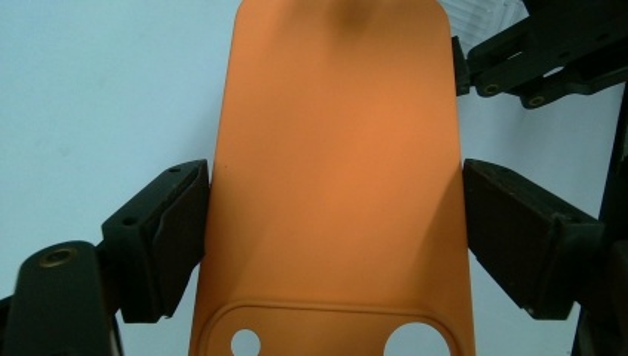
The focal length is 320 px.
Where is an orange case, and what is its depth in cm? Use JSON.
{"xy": [333, 264], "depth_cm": 8.3}
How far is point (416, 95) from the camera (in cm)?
9.6
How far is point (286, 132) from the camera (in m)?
0.092
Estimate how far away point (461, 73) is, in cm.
12.0
